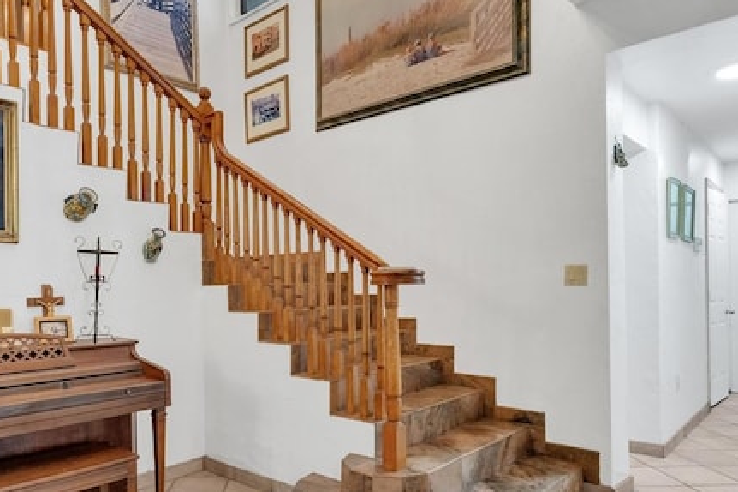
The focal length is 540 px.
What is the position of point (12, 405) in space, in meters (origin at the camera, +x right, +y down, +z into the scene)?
(-1.49, 0.67, 2.05)

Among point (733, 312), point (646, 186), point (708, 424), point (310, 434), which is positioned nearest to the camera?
point (310, 434)

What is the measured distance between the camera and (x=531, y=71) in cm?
342

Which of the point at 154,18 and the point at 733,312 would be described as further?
the point at 733,312

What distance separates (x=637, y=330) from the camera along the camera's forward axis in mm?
4003

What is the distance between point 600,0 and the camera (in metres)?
3.16

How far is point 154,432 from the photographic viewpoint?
260cm

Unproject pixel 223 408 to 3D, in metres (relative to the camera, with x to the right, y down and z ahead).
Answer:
(-0.97, 1.08, 3.40)

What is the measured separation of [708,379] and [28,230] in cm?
573

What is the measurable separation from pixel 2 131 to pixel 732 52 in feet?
13.9

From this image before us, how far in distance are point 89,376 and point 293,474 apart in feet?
4.12

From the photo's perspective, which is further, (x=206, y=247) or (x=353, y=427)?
(x=206, y=247)

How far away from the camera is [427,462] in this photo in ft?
8.51

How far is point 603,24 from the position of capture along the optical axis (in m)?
3.18

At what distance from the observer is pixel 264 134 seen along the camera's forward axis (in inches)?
193

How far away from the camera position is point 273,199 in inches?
123

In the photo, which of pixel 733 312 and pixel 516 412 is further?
pixel 733 312

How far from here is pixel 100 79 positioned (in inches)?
116

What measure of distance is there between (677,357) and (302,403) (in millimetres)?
3120

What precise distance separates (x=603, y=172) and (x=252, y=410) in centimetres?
245

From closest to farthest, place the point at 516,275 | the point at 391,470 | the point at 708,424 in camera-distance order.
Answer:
the point at 391,470 → the point at 516,275 → the point at 708,424

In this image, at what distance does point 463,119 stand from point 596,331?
158 cm

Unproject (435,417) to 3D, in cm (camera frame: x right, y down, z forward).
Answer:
(36, 96, 300)
